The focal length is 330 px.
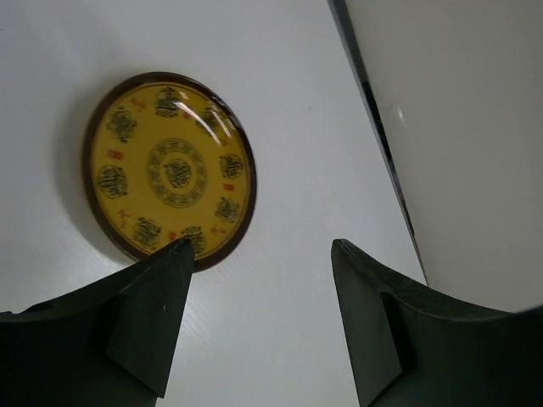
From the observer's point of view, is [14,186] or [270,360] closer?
[14,186]

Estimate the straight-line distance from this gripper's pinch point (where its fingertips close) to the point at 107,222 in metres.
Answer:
0.119

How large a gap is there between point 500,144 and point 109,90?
0.542m

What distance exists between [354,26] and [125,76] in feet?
1.288

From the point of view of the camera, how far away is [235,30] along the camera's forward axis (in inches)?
12.72

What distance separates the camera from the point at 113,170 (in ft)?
0.720

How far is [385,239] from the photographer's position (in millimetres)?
561

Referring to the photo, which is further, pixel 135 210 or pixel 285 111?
pixel 285 111

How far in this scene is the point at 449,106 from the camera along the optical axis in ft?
1.662

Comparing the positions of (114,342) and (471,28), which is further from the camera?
(471,28)

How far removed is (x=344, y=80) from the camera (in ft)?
1.596

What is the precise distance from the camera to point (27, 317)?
0.062 m

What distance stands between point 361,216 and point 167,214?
0.326m

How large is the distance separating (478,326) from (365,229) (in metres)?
0.475

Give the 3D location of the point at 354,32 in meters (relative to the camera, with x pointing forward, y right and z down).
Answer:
(0.504, 0.123, -0.269)

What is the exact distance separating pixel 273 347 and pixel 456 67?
1.478 feet

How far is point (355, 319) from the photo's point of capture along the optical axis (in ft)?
0.356

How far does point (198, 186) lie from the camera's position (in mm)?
273

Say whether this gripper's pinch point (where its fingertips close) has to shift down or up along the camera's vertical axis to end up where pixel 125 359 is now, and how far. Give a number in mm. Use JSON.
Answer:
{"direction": "down", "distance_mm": 22}

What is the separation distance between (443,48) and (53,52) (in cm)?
47.4

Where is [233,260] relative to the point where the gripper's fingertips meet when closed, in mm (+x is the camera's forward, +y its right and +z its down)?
(153, -31, 32)

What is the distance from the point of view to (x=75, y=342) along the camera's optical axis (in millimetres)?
62

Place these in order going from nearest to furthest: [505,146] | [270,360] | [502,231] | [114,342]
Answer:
[114,342], [270,360], [505,146], [502,231]

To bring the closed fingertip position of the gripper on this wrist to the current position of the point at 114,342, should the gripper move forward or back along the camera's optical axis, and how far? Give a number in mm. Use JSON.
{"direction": "back", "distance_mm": 73}

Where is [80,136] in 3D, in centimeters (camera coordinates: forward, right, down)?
(21.0, -12.3, -4.5)

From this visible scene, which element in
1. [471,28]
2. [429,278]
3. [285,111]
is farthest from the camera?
[429,278]

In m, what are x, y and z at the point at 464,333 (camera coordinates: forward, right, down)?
(0.047, 0.027, 0.018)
